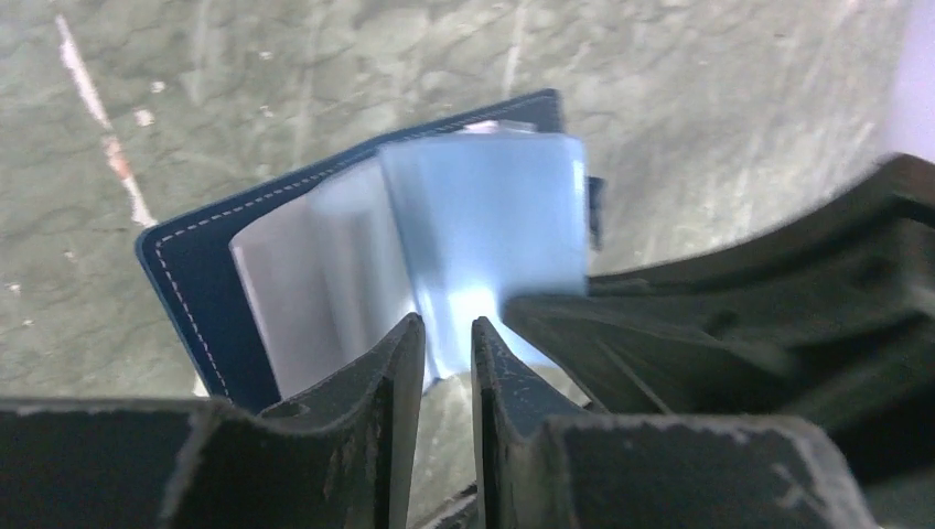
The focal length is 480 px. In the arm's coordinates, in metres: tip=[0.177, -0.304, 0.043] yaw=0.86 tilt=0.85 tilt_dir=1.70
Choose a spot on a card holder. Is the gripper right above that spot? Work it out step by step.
Card holder: pixel (183, 252)
Spot straight below the gripper: (402, 297)
Gap right in the image: about -0.065 m
Gap up in the image: about 0.025 m
Image right, in the arm's axes = (cos(yaw), sin(yaw)) = (cos(0.86), sin(0.86)) = (0.652, 0.758)
Image up, in the arm's axes = (-sin(yaw), cos(yaw)) = (-0.758, 0.652)
Move = gap right * image right + gap up * image up = -0.065 * (0.652, 0.758) + 0.025 * (-0.758, 0.652) = (-0.061, -0.033) m
New position = tip + move = (0.177, -0.304) + (-0.061, -0.033) = (0.116, -0.337) m
Distance to move = sqrt((-0.061)^2 + (-0.033)^2) = 0.069 m
Lined up (within 0.02 m)? 0.069 >= 0.02, so no
